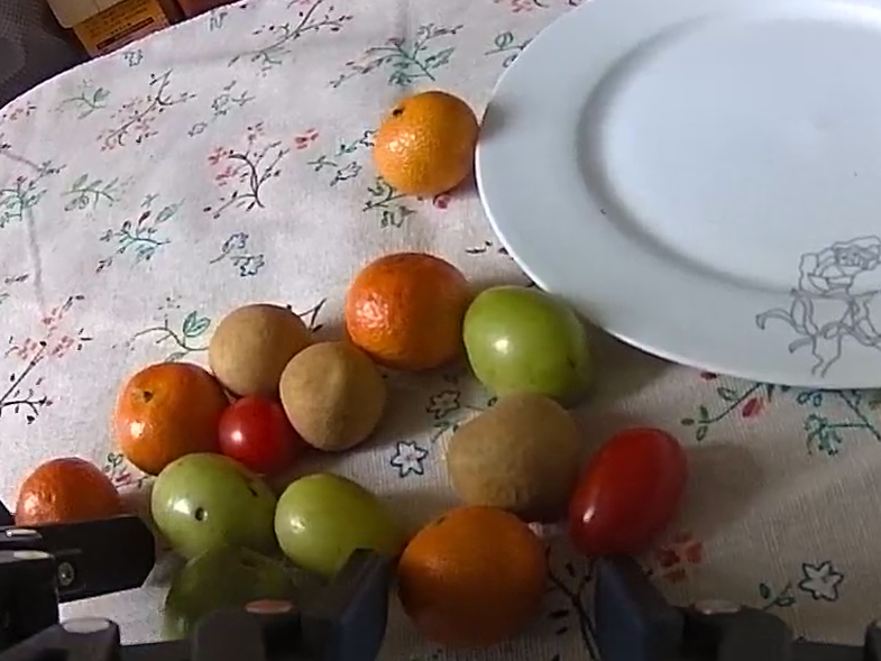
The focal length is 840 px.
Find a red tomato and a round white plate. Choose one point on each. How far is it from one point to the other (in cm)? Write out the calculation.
Red tomato: at (625, 498), depth ≈ 16.4 cm
Round white plate: at (781, 164), depth ≈ 22.7 cm
Gap in the image plane ≈ 10.3 cm
Depth gap = 22.7 - 16.4 = 6.3 cm
Distance = sqrt(gap in the image plane^2 + depth gap^2) = sqrt(10.3^2 + 6.3^2) = 12.1 cm
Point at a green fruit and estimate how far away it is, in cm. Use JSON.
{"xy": [526, 341], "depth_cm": 18.8}
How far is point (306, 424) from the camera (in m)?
0.20
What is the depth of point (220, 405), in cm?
21.5
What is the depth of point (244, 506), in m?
0.18
